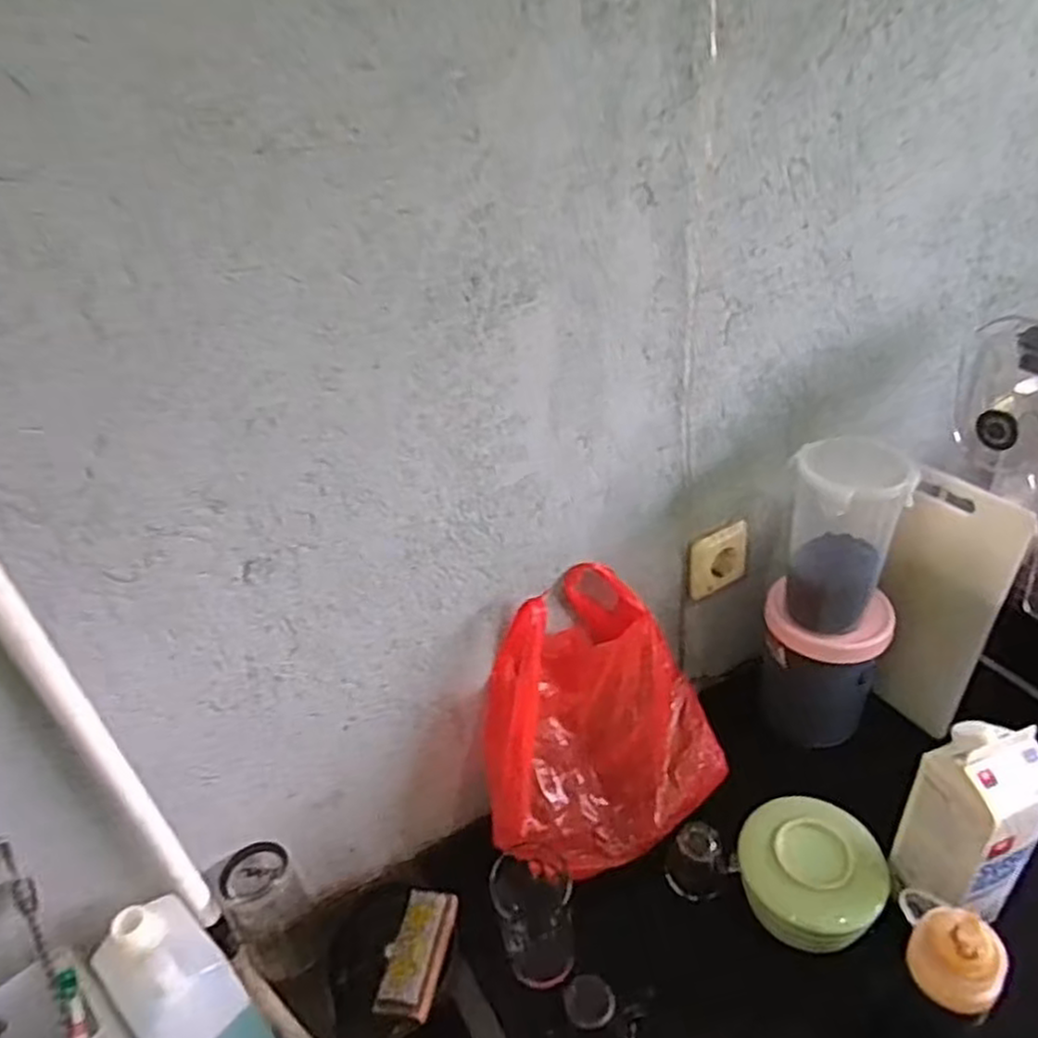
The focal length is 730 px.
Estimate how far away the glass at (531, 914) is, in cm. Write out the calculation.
Edges: (525, 861), (530, 988)
Real size ≈ 11.7 cm
Apparent size = √((530 − 525)² + (988 − 861)²) = 127 px
Distance from the camera = focal length × real size ÷ apparent size = 730 × 11.7 ÷ 127 = 67.3 cm
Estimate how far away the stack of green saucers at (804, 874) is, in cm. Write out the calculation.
Edges: (813, 798), (813, 954)
Real size ≈ 15.1 cm
Apparent size = 954 − 798 = 156 px
Distance from the camera = focal length × real size ÷ apparent size = 730 × 15.1 ÷ 156 = 70.7 cm
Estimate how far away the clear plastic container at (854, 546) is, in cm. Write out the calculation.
Edges: (868, 437), (796, 623)
Real size ≈ 20.3 cm
Apparent size = √((868 − 796)² + (623 − 437)²) = 199 px
Distance from the camera = focal length × real size ÷ apparent size = 730 × 20.3 ÷ 199 = 74.5 cm
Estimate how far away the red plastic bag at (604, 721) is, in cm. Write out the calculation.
Edges: (583, 563), (583, 880)
Real size ≈ 31.4 cm
Apparent size = 880 − 563 = 317 px
Distance from the camera = focal length × real size ÷ apparent size = 730 × 31.4 ÷ 317 = 72.3 cm
